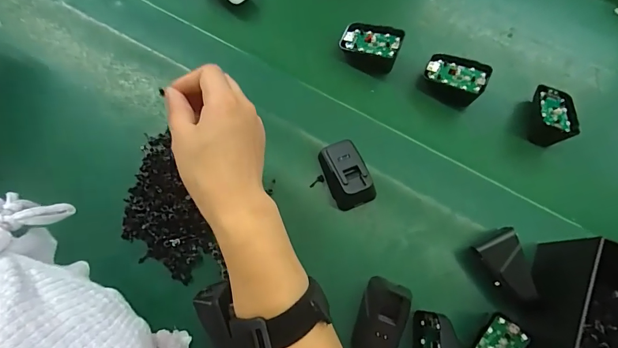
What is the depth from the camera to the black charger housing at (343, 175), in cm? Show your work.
Edge pixels: (331, 144), (360, 205)
Real size parallel to the image plane ≈ 7.0 cm
Size in pixels = √((360 − 331)² + (205 − 144)²) = 68 px
Focal length ≈ 390 px
Depth = focal length × real size / size in pixels = 390 × 7.0 / 68 = 40.1 cm
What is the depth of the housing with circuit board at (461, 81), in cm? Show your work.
Edge pixels: (423, 70), (485, 90)
Real size parallel to the image plane ≈ 7.5 cm
Size in pixels = √((485 − 423)² + (90 − 70)²) = 65 px
Depth = focal length × real size / size in pixels = 390 × 7.5 / 65 = 45.0 cm
